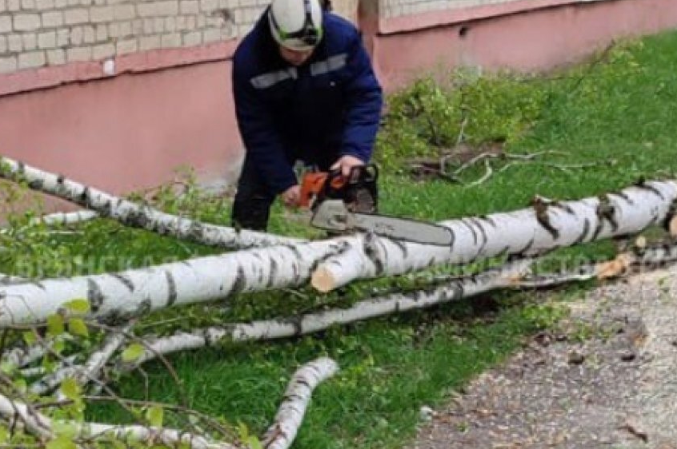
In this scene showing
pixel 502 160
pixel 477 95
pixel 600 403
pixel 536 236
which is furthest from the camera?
pixel 477 95

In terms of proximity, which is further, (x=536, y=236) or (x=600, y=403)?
(x=536, y=236)

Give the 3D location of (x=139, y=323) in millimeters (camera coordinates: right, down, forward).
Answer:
(-768, 385, 4858)

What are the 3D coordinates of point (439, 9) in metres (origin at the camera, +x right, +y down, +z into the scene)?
(1.03, -2.18, 12.68)

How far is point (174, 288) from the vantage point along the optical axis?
4.37 meters

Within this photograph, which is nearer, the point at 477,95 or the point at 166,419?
the point at 166,419

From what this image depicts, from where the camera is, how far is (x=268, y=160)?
18.3 feet

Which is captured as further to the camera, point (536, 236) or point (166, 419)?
point (536, 236)

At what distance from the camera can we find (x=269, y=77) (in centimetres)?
553

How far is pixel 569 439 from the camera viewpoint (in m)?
4.55

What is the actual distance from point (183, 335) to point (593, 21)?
45.7ft

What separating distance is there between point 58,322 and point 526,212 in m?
3.74

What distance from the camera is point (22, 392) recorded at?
2.56 m

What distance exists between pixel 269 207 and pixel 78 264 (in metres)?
1.42

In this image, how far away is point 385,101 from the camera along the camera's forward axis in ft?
37.1

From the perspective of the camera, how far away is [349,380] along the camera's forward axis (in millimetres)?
4912

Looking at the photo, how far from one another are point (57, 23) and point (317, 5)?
9.24 ft

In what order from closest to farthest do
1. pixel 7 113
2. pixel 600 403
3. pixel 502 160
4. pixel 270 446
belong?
pixel 270 446 < pixel 600 403 < pixel 7 113 < pixel 502 160

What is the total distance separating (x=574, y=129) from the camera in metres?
10.9

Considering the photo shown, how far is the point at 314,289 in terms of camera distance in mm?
5323

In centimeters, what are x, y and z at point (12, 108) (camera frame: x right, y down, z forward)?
(-187, -67, 718)

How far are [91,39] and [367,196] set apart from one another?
3.15 metres

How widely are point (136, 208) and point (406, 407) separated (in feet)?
4.93
